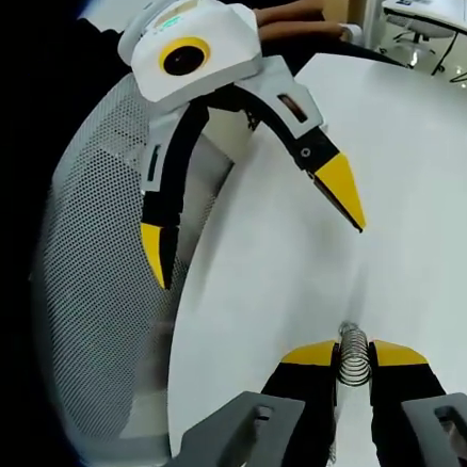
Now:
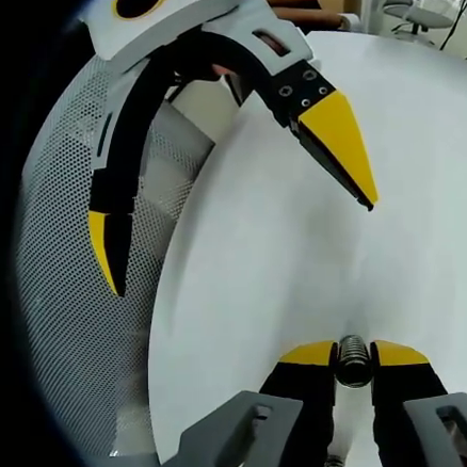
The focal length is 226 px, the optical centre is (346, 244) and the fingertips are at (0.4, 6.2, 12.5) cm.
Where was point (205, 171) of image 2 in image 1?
[226, 187]
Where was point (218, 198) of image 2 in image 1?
[238, 212]
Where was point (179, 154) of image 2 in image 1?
[203, 171]
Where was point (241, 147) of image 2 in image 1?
[257, 168]
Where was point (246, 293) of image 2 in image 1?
[263, 293]
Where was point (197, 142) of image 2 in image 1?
[218, 161]
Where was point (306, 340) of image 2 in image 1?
[307, 340]
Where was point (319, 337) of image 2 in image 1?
[320, 336]
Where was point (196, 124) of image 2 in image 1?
[216, 144]
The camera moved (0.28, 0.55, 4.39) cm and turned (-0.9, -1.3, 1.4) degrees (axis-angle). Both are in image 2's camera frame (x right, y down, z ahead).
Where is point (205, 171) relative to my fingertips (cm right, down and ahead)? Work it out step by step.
In image 1: (226, 187)
Lens distortion: too large to triangulate
Depth ≈ 16.6 cm
Right of the camera ≈ -12.6 cm
Down from the camera ≈ -6.6 cm
From the fingertips = (right, down, depth) − fingertips = (-12.6, -6.6, 16.6) − (0.4, 6.2, 12.5) = (-13.0, -12.8, 4.1) cm
Between the fingers? no
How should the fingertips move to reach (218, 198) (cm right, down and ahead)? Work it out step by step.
In image 1: (238, 212)
Lens distortion: too large to triangulate
Depth ≈ 15.9 cm
Right of the camera ≈ -10.3 cm
Down from the camera ≈ -3.7 cm
From the fingertips = (right, down, depth) − fingertips = (-10.3, -3.7, 15.9) − (0.4, 6.2, 12.5) = (-10.7, -9.9, 3.4) cm
Between the fingers? no
